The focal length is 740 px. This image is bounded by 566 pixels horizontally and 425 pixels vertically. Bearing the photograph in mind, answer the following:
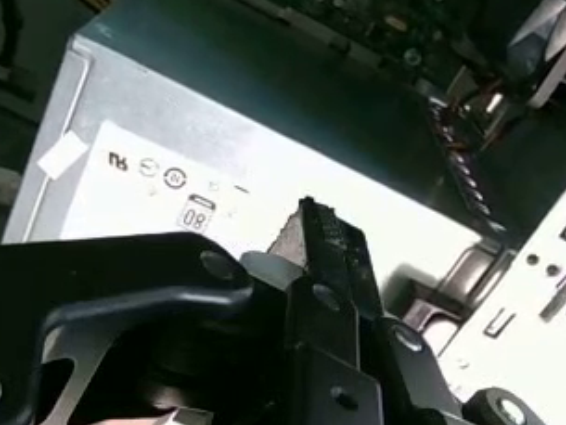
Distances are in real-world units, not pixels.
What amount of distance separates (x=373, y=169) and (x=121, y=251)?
127mm

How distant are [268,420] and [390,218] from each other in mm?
135

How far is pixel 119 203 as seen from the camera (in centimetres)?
22.2

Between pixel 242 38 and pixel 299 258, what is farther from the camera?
pixel 242 38

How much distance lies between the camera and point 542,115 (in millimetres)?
250

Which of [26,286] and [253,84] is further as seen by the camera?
[253,84]

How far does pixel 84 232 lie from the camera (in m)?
0.227

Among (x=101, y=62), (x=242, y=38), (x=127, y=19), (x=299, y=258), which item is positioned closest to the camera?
(x=299, y=258)

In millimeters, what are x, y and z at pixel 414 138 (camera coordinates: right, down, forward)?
(49, -27, 282)

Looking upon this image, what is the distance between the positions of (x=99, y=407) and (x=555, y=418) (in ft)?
1.349

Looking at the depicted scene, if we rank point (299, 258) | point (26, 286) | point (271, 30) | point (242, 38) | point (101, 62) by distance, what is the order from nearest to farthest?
point (26, 286)
point (299, 258)
point (101, 62)
point (242, 38)
point (271, 30)

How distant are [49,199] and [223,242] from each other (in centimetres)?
5.4

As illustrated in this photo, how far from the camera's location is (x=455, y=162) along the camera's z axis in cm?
28.0

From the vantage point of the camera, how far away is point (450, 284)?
0.230 meters

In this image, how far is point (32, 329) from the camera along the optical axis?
84 mm

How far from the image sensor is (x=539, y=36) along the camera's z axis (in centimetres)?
25.5

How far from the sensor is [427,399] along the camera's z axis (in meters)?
0.108

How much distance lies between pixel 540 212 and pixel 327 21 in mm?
161

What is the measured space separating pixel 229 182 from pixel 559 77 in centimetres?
9.5

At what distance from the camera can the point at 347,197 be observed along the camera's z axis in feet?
0.719

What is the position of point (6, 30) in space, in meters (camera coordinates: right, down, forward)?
(-0.129, -0.085, 0.351)

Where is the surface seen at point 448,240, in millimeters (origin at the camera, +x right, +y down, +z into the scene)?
(50, 9, 224)
